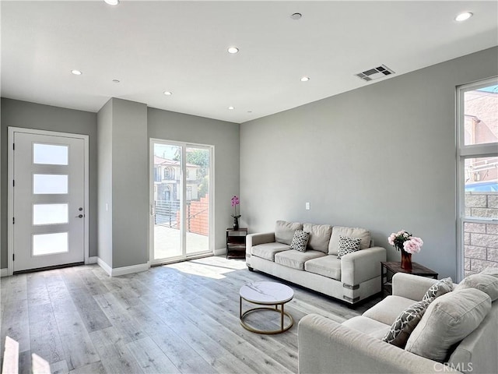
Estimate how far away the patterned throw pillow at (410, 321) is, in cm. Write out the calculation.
Edges: (425, 299), (396, 346)
True span ~ 30.9 cm
Span in the image = sqrt((425 - 396)**2 + (346 - 299)**2) = 55 px
Focal length ~ 280 px
Distance = focal length * true span / span in the image = 280 * 30.9 / 55 = 157.3 cm
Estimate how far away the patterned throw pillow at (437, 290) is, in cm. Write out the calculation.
Edges: (422, 299), (453, 283)
True span ~ 23.0 cm
Span in the image = sqrt((453 - 422)**2 + (299 - 283)**2) = 35 px
Distance = focal length * true span / span in the image = 280 * 23.0 / 35 = 184.0 cm
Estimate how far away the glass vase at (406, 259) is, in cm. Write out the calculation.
Edges: (406, 251), (406, 271)
True span ~ 22.8 cm
Span in the image = 271 - 251 = 20 px
Distance = focal length * true span / span in the image = 280 * 22.8 / 20 = 319.2 cm
